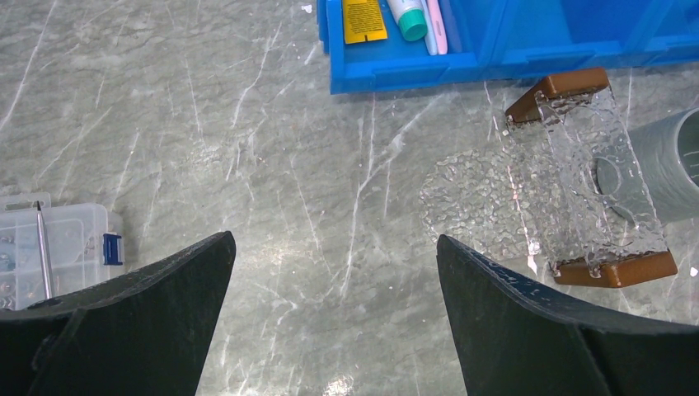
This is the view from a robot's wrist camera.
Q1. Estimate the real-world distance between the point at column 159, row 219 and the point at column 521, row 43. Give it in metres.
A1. About 0.437 m apart.

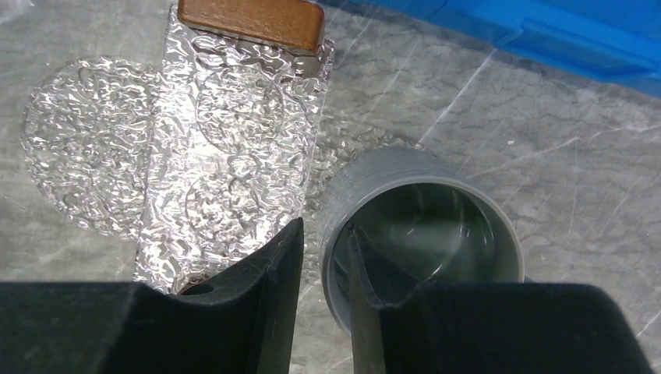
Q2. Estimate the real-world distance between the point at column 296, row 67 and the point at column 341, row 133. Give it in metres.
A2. About 0.078 m apart.

